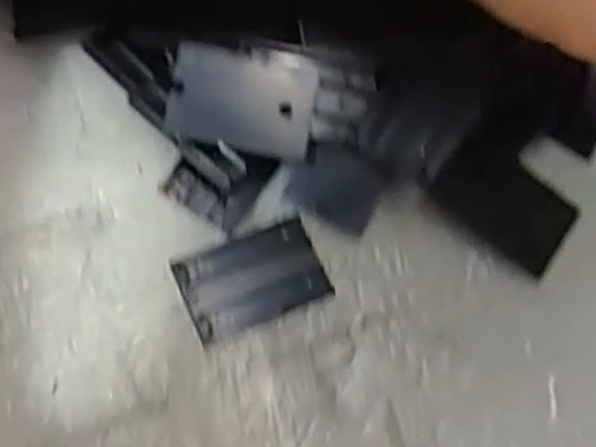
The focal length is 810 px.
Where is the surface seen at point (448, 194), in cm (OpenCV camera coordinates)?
(5.8, -1.2, 33.2)

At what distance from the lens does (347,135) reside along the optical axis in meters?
0.321

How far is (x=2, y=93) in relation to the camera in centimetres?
32.2

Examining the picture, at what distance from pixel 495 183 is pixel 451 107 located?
35 mm

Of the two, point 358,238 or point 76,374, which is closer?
point 76,374

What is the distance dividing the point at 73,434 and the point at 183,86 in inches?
5.36

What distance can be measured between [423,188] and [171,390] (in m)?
0.126

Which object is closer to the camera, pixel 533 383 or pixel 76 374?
pixel 76 374

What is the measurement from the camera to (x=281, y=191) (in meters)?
0.322

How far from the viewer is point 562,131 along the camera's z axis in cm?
34.8

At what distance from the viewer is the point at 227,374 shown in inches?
12.00

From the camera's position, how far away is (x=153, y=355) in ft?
0.988

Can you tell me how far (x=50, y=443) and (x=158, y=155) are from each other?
0.118 m

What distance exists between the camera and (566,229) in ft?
1.122

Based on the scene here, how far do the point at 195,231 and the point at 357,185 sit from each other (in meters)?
0.066

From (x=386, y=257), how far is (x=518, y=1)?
11.1cm

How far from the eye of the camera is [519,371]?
12.89 inches

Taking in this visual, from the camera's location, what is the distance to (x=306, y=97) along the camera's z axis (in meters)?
0.314

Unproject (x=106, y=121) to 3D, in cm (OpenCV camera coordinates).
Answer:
(-7.8, -4.2, 32.2)

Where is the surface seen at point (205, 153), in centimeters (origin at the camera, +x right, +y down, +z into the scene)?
(-3.6, -2.7, 31.5)
